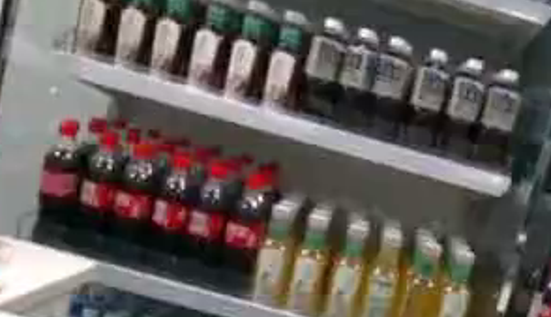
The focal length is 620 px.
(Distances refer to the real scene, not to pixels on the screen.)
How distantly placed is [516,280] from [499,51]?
22.64 inches

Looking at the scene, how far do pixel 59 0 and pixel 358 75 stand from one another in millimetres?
591

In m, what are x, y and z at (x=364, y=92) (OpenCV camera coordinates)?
(0.175, -0.125, 1.202)

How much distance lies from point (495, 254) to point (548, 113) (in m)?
0.271

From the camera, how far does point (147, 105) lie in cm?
153.0

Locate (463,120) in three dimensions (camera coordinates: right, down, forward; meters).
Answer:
(0.366, -0.074, 1.174)

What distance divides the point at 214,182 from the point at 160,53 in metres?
0.261

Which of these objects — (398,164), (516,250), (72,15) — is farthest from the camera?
(72,15)

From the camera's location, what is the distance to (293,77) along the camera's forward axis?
121.2 centimetres

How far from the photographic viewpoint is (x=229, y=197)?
1202 mm

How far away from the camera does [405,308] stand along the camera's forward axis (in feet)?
3.764

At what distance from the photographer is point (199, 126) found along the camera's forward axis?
149.6cm

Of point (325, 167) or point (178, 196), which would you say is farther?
point (325, 167)

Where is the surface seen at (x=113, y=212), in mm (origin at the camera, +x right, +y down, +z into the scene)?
(-292, 104, 1215)

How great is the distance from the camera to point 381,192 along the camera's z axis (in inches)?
56.67

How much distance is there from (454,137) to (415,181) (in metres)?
0.258

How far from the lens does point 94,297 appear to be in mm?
1383

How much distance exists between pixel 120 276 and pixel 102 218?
12.0 centimetres

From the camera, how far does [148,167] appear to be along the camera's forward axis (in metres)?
1.223

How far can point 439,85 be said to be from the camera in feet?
3.862

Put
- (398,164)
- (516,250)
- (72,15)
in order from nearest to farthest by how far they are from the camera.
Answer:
1. (516,250)
2. (398,164)
3. (72,15)

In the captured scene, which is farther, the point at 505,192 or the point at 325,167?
the point at 325,167

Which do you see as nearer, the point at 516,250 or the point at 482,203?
the point at 516,250
